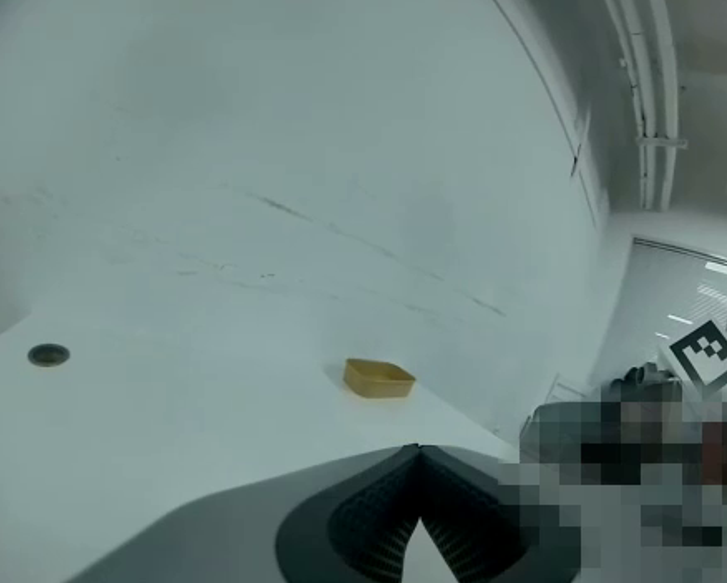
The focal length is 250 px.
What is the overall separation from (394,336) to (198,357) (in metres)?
0.487

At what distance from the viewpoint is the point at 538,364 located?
4.964 ft

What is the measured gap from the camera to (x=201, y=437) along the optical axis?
25.9 cm

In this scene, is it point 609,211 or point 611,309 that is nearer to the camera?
point 611,309

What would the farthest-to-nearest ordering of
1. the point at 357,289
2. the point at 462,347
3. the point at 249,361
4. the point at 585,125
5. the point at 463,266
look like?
1. the point at 585,125
2. the point at 462,347
3. the point at 463,266
4. the point at 357,289
5. the point at 249,361

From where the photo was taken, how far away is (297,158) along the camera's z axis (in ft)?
1.621

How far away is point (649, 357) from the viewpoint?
4.397 ft

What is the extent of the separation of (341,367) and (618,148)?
374.3 centimetres

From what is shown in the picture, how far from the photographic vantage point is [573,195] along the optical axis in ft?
4.141

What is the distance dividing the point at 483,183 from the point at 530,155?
41.0 cm

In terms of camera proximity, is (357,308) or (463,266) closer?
(357,308)

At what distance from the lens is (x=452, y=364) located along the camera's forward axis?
89.7cm

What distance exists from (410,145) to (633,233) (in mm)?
2917

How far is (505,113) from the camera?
77.2cm

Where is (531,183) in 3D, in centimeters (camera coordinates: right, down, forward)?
(73.4, -52.5, 95.3)

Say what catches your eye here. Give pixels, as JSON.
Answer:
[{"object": "container", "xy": [377, 379]}]

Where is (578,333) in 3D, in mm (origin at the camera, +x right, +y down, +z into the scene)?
(2209, 371, 1973)

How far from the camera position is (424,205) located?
675 mm
